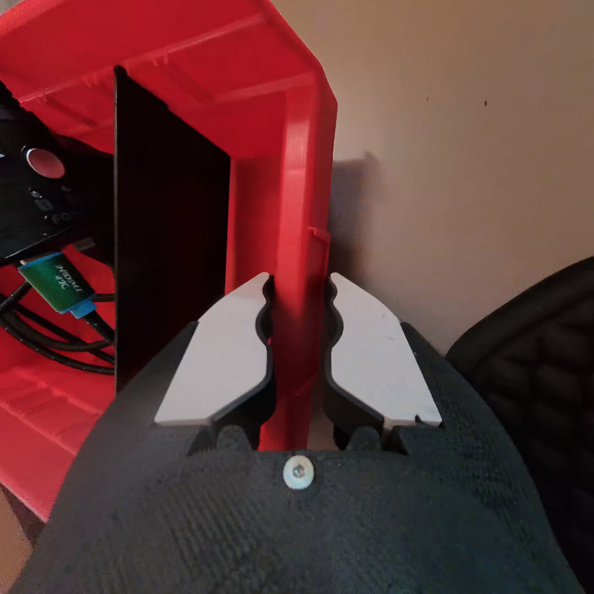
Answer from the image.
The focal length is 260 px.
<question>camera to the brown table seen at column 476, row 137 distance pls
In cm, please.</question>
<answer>Approximately 12.3cm.</answer>
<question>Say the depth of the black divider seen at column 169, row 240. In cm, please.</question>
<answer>Approximately 13.4cm.</answer>
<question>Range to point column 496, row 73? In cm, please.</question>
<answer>Approximately 11.8cm.</answer>
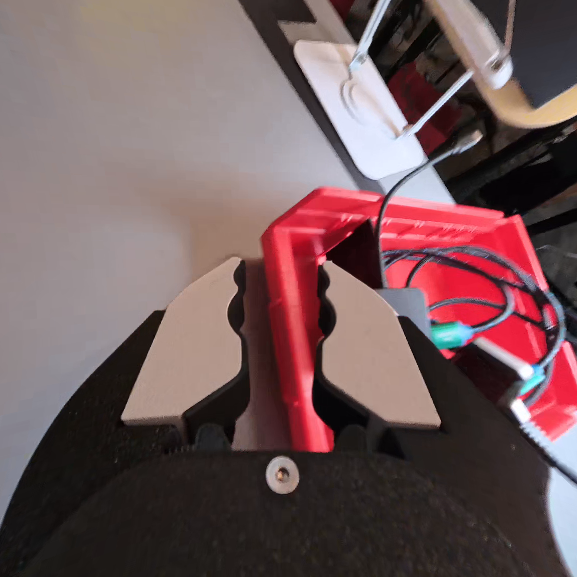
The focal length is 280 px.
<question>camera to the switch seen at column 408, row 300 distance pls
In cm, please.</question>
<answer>Approximately 20.4cm.</answer>
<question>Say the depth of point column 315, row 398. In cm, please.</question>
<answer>Approximately 7.8cm.</answer>
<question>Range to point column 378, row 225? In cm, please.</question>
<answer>Approximately 22.2cm.</answer>
